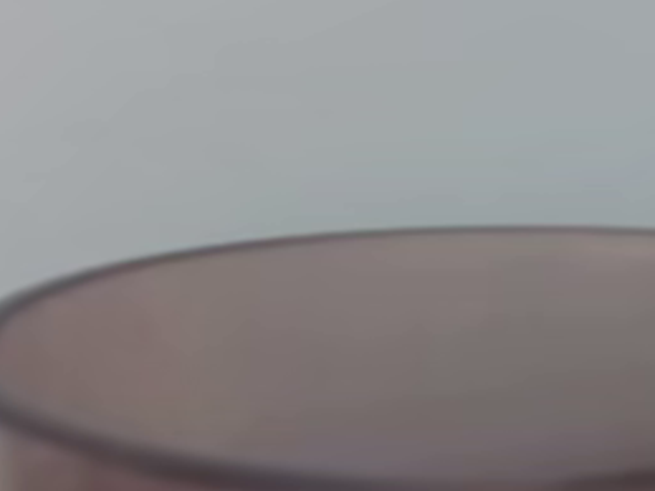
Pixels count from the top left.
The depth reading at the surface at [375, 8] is 35.6 centimetres.
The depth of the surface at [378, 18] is 35.8 centimetres.
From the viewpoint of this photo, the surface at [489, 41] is 37.4 centimetres away.
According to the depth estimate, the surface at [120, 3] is 33.1 centimetres from the camera.
